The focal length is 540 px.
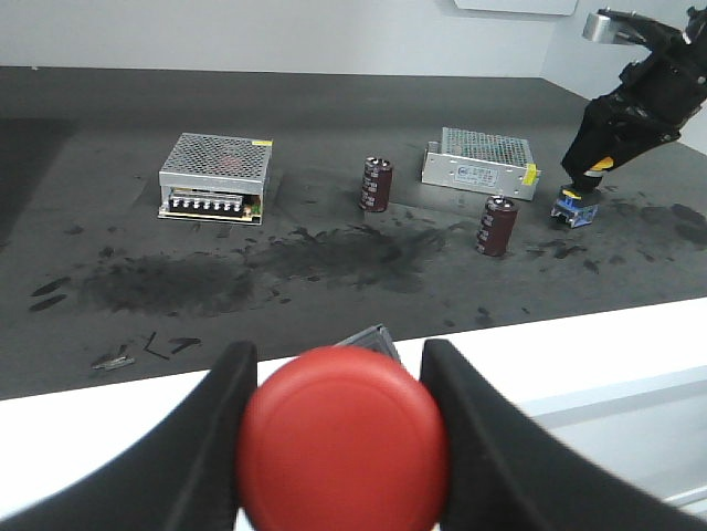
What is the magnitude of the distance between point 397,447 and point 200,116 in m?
0.734

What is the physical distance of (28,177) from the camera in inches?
22.06

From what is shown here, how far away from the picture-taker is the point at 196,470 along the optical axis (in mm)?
71

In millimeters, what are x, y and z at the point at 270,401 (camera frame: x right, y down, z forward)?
(-12, 27, 93)

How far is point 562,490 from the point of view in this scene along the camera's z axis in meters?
0.066

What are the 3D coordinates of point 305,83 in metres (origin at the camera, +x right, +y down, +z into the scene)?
(-0.063, -0.277, 0.960)

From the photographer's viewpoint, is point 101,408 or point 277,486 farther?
point 101,408

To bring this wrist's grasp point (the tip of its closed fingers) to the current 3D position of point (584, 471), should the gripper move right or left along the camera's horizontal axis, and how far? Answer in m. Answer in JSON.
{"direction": "right", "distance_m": 0.031}

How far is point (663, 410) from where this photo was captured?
0.422m

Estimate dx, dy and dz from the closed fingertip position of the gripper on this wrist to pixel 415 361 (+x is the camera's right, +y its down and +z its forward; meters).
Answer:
(0.048, 0.047, 0.230)

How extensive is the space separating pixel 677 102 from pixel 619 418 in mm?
274

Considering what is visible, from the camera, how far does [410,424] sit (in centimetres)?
9.2

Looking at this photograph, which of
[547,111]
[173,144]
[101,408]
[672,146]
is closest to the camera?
[101,408]

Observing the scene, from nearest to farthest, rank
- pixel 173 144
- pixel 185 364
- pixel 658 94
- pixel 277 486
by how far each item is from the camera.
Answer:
pixel 277 486 < pixel 185 364 < pixel 658 94 < pixel 173 144

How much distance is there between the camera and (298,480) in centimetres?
8.9

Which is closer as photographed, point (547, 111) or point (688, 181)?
point (688, 181)

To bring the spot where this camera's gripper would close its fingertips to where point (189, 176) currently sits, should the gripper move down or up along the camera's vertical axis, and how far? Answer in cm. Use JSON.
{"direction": "up", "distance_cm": 9.1}

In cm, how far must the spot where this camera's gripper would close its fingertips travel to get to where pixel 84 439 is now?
22.1

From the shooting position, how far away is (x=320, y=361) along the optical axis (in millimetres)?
96

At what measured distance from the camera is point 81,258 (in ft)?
1.477

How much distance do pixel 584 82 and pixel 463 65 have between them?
0.237 metres

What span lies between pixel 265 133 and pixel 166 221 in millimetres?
263

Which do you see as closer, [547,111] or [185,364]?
[185,364]

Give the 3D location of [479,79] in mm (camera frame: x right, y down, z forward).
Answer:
(285, -332, 1125)

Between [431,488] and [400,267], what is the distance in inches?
15.71

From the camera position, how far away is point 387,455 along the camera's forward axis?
0.297 feet
